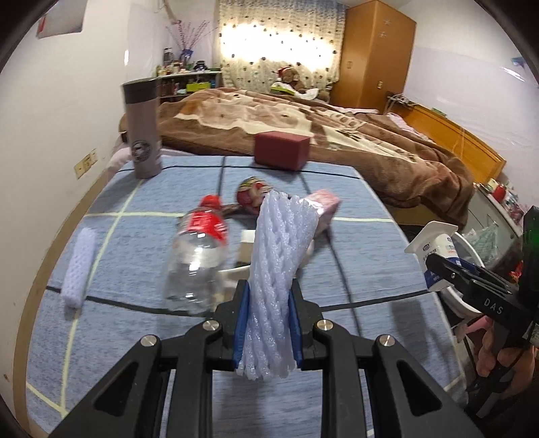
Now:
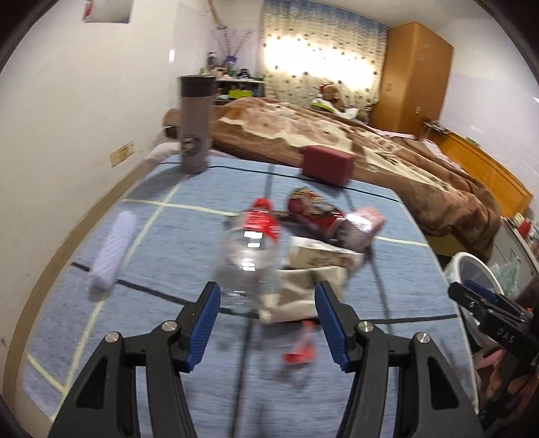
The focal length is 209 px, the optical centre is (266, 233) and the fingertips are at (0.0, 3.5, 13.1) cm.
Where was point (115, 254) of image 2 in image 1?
[79, 273]
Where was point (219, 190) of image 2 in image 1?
[173, 191]
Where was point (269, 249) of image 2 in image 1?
[217, 247]
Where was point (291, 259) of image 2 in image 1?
[241, 254]
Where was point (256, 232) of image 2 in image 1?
[199, 233]
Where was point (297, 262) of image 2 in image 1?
[246, 257]
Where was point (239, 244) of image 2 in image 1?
[187, 247]
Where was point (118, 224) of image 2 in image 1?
[79, 243]
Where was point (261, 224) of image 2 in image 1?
[203, 224]
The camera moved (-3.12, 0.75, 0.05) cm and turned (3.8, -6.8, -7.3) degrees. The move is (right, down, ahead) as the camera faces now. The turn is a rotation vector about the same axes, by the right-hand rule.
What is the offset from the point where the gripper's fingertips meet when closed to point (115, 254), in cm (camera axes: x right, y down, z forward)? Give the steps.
In image 1: (79, 273)
Lens distortion: too large to triangulate
Estimated depth ≈ 19.2 cm
Right of the camera ≈ -17.3 cm
Down from the camera ≈ 2.4 cm
Offset = (right, down, depth) − fingertips = (-17.3, 2.4, 19.2) − (0.0, 3.5, 13.1) = (-17.3, -1.1, 6.1) cm
Between the fingers? no
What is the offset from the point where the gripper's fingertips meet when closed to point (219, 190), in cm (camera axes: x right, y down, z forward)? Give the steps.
In image 1: (173, 191)
Lens distortion: too large to triangulate
Estimated depth ≈ 35.0 cm
Right of the camera ≈ -8.1 cm
Down from the camera ≈ -7.5 cm
Offset = (right, down, depth) − fingertips = (-8.1, -7.5, 35.0) − (0.0, 3.5, 13.1) = (-8.1, -11.0, 21.9) cm
Between the fingers? no
